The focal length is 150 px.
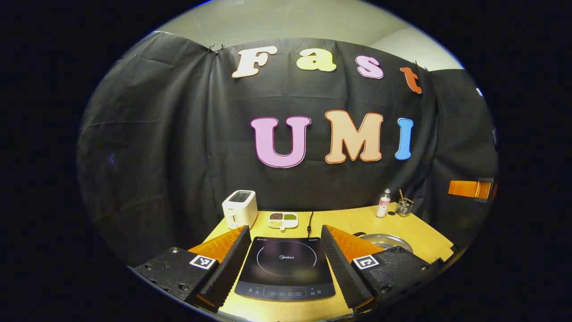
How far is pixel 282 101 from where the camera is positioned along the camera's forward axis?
659 mm

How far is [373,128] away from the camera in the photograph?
0.643 meters

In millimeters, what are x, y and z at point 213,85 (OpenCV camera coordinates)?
(-443, -545, 660)

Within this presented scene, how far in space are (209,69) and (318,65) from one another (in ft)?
2.274

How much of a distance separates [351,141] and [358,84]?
39.8 cm

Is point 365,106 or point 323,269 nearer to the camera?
point 323,269

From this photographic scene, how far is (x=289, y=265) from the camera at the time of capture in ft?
1.091

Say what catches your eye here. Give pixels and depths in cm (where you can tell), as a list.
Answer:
- small bottle (384, 203): 58.2 cm
- divided dish (283, 219): 66.6 cm
- black induction cooktop (286, 268): 31.8 cm
- white toaster (240, 208): 54.1 cm
- glass jar (404, 207)

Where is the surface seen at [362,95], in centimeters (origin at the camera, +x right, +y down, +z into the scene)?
(42.3, -43.5, 62.3)

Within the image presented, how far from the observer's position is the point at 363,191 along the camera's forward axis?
0.719 metres

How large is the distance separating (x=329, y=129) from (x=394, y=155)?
449mm

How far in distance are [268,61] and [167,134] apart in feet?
2.336

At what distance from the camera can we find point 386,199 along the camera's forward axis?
577mm

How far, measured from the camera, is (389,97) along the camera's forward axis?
0.611 metres

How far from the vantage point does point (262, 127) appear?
2.243 feet

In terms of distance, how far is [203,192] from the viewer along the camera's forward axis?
2.342 ft
